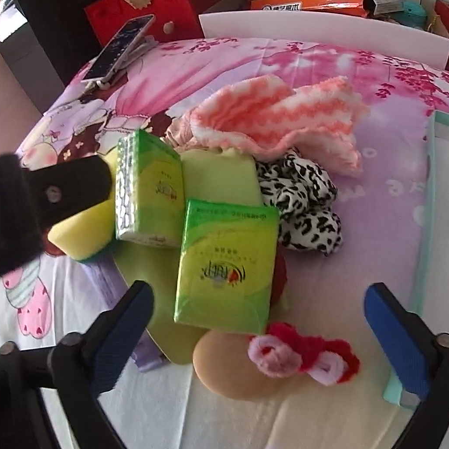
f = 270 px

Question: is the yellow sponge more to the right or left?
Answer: Left.

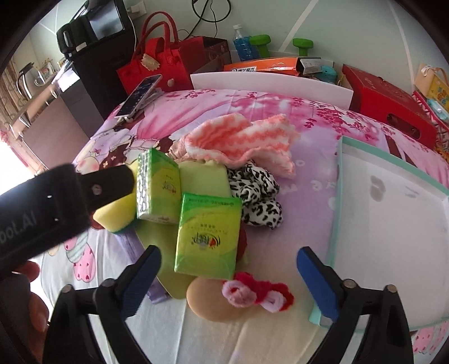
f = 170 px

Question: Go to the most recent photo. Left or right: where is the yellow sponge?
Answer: Left.

